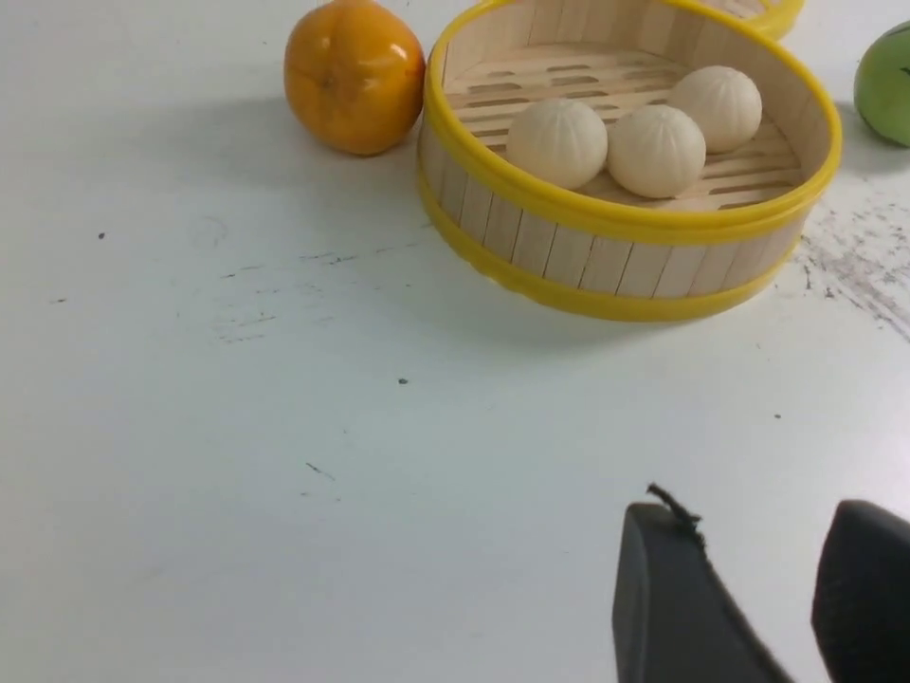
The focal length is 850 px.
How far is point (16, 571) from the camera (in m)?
0.317
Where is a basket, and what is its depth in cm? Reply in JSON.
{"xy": [612, 254], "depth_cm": 39.8}
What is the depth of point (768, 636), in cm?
33.3
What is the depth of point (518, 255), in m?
0.420
